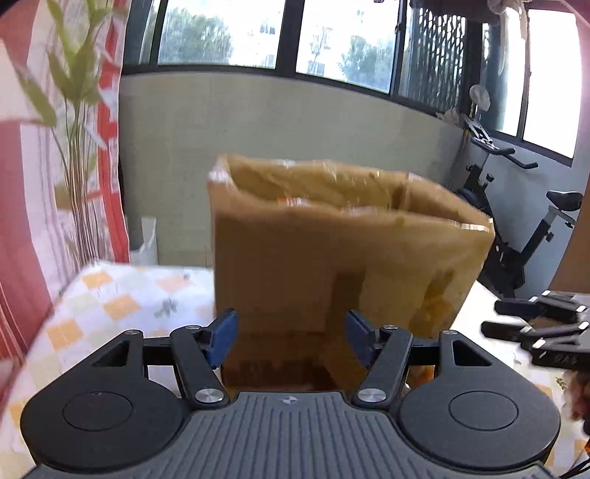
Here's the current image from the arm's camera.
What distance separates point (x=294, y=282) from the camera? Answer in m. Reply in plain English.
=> That's 0.23 metres.
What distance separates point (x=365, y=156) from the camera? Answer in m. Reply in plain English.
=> That's 1.56 metres.
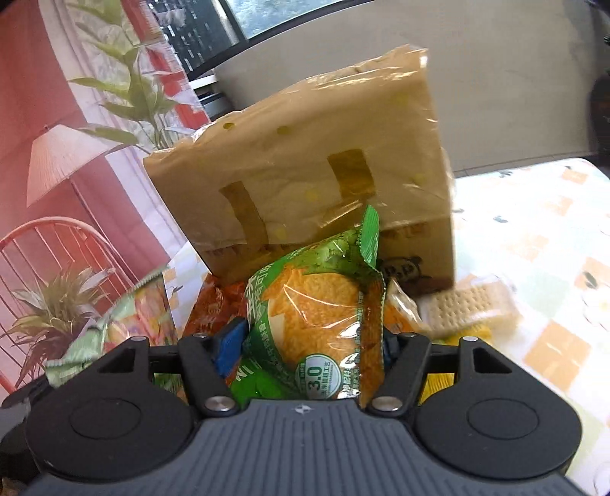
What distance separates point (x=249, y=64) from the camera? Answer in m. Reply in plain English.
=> That's 1.23 metres.
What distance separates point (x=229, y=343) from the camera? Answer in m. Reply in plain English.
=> That's 0.11 metres.
